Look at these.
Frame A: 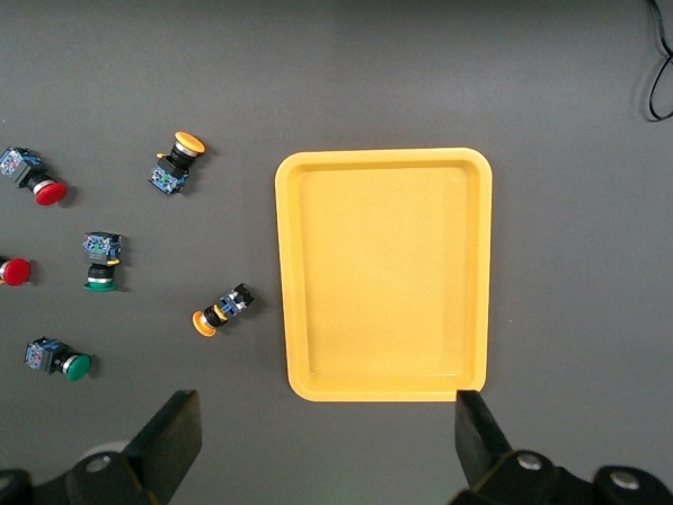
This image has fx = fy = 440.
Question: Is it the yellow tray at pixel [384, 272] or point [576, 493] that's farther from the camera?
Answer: The yellow tray at pixel [384, 272].

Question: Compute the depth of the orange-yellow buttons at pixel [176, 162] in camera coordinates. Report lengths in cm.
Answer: 55.2 cm.

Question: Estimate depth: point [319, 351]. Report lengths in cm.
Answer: 61.0 cm.

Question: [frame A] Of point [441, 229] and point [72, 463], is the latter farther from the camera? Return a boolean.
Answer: True

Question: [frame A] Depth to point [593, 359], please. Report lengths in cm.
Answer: 57.9 cm.

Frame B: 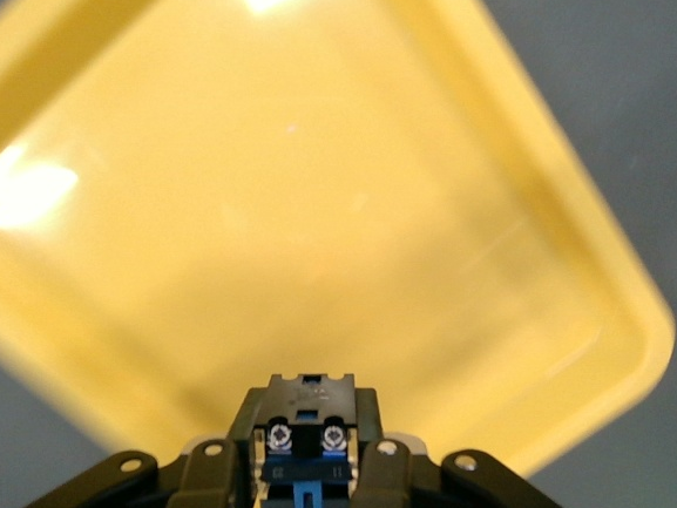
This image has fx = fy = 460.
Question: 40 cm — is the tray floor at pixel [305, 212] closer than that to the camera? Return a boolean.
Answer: True

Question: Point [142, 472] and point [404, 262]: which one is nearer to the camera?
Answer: Point [142, 472].

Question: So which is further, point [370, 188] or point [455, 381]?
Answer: Point [455, 381].

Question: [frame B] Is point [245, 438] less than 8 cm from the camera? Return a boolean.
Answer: False

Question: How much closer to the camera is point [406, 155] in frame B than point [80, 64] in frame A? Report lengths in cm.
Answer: 33.6 cm.

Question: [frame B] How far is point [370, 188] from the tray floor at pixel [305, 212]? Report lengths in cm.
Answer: 3.5 cm.

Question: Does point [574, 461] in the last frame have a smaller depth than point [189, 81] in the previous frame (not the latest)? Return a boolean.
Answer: True

